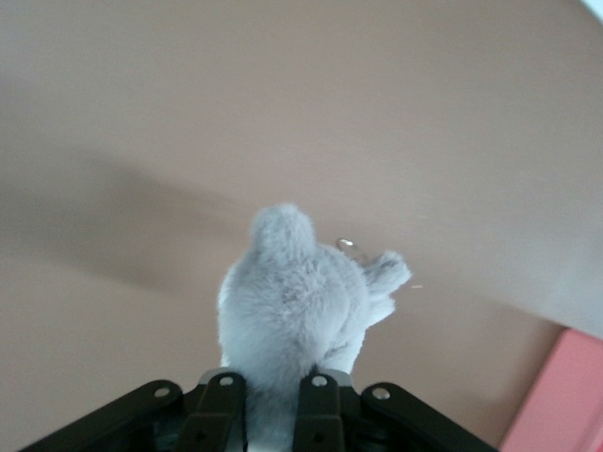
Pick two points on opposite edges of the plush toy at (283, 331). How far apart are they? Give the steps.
Real size ≈ 6.2 cm
Edge pixels: (218, 298), (351, 367)
Size in pixels = sqrt((351 - 218)^2 + (367 - 298)^2) = 150 px
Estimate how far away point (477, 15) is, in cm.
38.1
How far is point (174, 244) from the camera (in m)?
0.33
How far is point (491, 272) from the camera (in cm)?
47.0
